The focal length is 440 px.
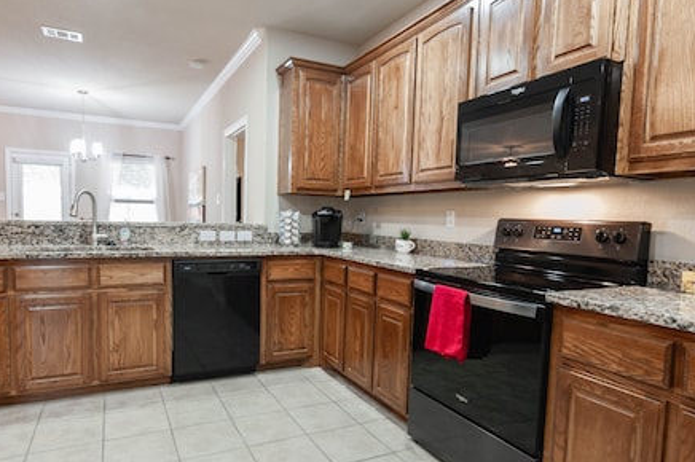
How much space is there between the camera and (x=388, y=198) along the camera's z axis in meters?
3.67

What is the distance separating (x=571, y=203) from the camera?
2297 millimetres

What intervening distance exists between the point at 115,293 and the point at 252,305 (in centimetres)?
92

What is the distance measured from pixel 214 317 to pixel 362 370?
1090 millimetres

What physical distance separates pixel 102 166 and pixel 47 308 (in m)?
5.36

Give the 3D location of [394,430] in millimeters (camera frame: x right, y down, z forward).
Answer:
(257, 1123, 2426)

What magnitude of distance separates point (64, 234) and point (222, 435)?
1.88m

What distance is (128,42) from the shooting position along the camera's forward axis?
405 cm

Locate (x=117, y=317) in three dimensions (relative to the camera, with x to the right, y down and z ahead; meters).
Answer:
(-1.50, 0.56, 2.71)

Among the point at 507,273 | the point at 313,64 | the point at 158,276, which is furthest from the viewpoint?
the point at 313,64

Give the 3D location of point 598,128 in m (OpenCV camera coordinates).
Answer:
(0.97, -0.40, 1.83)

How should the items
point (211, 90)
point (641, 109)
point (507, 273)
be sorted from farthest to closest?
point (211, 90) → point (507, 273) → point (641, 109)

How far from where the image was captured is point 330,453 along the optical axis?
214 centimetres

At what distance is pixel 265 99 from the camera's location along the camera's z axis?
369 cm

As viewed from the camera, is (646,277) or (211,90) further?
(211,90)

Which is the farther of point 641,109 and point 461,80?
point 461,80

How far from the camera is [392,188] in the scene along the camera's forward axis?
3.09 meters

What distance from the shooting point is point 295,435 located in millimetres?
2297

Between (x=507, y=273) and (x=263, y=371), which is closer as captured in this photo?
(x=507, y=273)

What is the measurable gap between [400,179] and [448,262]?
2.10 feet

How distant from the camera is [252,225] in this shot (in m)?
3.65

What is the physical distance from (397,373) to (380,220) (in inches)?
61.3

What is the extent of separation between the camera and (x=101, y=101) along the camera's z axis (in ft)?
20.2
